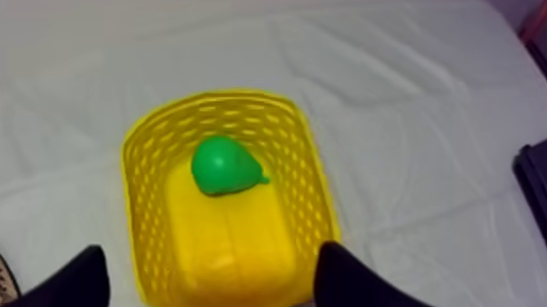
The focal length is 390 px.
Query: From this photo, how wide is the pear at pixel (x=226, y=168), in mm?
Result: I'd say 65 mm.
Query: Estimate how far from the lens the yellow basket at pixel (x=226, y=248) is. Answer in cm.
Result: 41.6 cm from the camera.
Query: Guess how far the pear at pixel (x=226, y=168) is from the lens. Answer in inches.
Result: 15.9 in.
